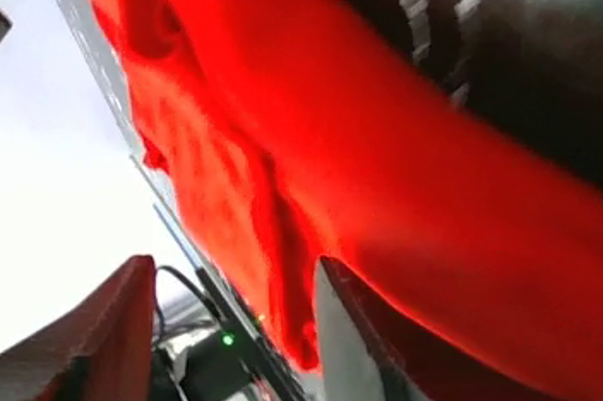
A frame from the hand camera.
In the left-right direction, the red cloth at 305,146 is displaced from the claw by 0.5 inches to the right.
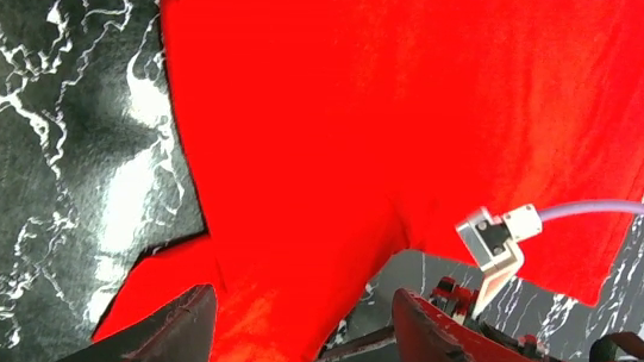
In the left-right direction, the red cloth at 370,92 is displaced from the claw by 1.6 inches to the right.
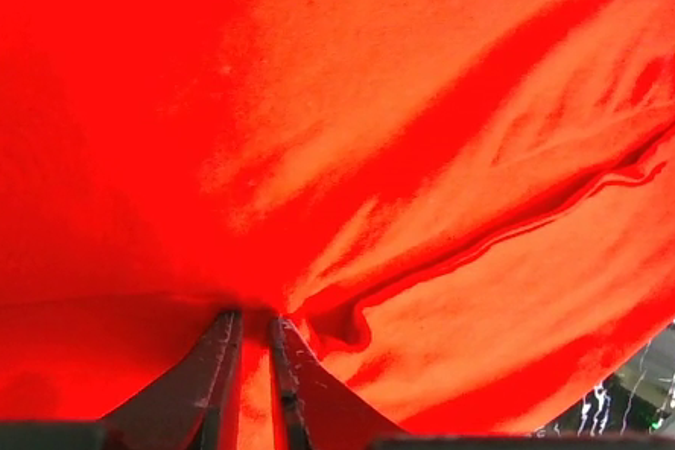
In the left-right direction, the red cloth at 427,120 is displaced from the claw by 1.8 inches to the right.
